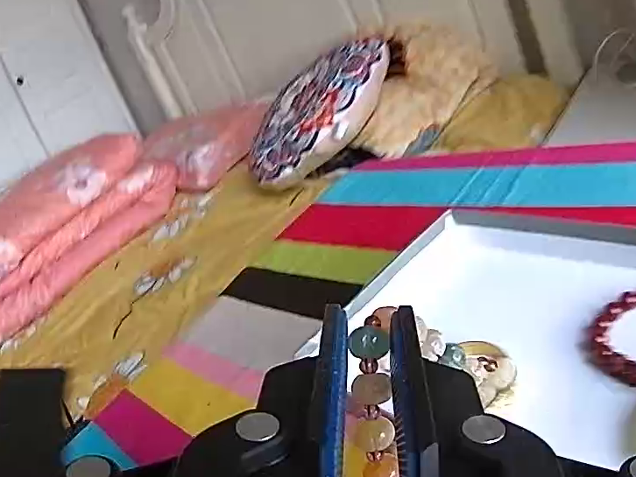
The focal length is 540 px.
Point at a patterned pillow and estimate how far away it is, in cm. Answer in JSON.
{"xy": [323, 108], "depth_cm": 96.1}
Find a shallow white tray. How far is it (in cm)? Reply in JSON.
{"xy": [518, 282], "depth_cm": 35.1}
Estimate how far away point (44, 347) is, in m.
0.924
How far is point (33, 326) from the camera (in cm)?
102.9
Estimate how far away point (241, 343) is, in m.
0.421
